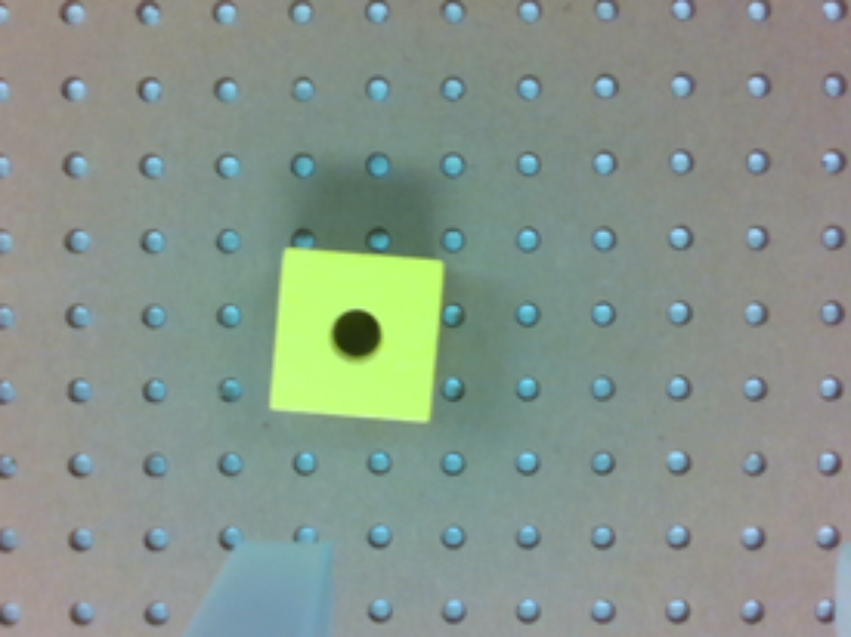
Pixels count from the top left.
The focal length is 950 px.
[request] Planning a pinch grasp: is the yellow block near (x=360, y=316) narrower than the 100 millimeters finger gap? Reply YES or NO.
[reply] YES
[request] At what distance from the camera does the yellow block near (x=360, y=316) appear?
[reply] 30.7 centimeters
